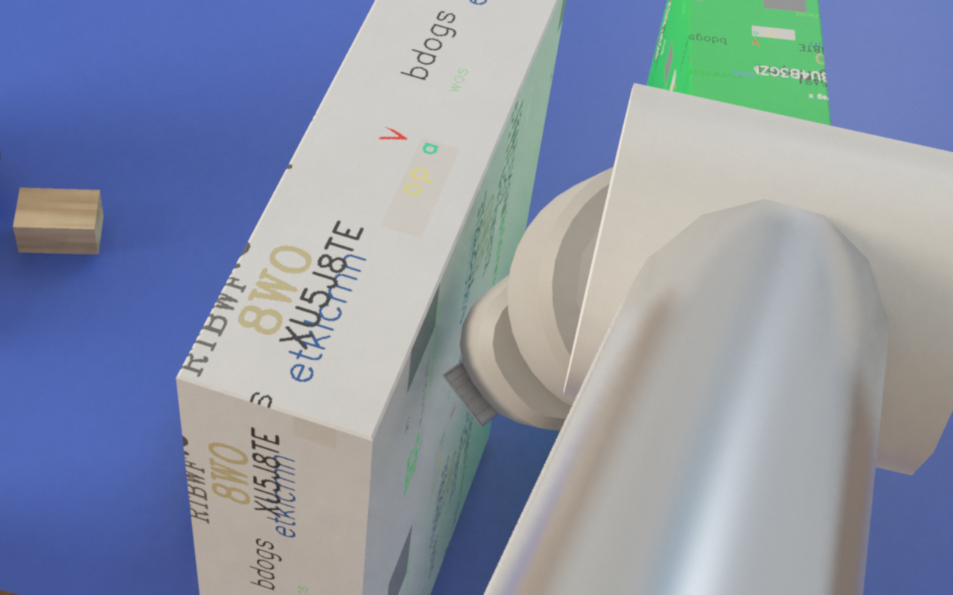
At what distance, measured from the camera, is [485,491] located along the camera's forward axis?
0.79m

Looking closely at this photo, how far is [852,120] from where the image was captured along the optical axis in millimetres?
958

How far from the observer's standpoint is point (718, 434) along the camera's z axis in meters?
0.22

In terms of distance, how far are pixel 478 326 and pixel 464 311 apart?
0.332 ft

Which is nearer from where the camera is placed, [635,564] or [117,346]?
[635,564]

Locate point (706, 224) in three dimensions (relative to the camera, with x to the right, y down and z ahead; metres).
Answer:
(0.042, -0.013, 0.299)

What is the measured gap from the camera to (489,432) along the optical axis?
801mm

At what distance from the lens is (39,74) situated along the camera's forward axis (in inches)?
36.39

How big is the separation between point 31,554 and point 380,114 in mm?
341

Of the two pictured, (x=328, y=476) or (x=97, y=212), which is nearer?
(x=328, y=476)

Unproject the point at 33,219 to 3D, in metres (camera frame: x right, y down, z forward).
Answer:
(-0.228, -0.040, 0.835)

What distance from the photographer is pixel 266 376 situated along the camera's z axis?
1.475ft

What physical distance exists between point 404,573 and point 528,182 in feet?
0.52

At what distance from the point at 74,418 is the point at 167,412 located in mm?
44

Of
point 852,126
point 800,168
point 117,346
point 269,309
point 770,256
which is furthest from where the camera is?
point 852,126

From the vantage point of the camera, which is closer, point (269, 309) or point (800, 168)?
point (800, 168)

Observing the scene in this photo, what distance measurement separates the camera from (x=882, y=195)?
12.11 inches

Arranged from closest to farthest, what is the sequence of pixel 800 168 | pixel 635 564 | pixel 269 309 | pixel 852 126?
pixel 635 564, pixel 800 168, pixel 269 309, pixel 852 126

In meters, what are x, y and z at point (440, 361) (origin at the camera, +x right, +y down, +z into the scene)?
(-0.012, 0.021, 0.531)

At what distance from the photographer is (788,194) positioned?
306mm

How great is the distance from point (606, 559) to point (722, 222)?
0.12 metres

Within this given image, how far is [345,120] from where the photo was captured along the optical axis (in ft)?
1.67
